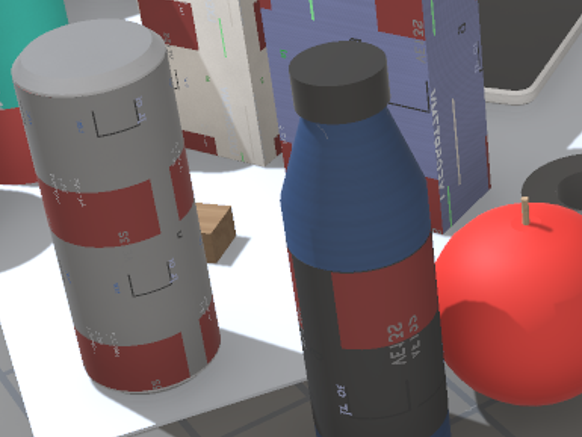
Give the 3D distance separating the bottle at 363,272 and pixel 198,182.
[1] 17.3 inches [2] 9.7 inches
Answer: [2] 9.7 inches
Check whether pixel 197,29 lies at a greater depth than pixel 105,44.
[1] No [2] Yes
Answer: [2] Yes
Compare the phone at 531,26 with the bottle at 363,272: which one is closer to the camera?
[1] the phone [2] the bottle
Answer: [2] the bottle
